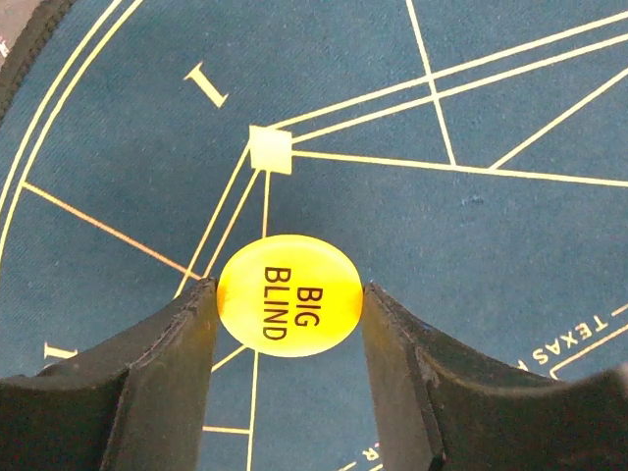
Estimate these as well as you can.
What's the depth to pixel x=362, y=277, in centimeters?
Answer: Roughly 18.2 centimeters.
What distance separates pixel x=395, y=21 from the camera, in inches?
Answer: Roughly 5.8 inches.
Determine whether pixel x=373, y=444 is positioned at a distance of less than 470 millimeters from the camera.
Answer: Yes.
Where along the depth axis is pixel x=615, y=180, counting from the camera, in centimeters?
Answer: Roughly 17.0 centimeters.
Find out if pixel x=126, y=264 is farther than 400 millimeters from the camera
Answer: No.
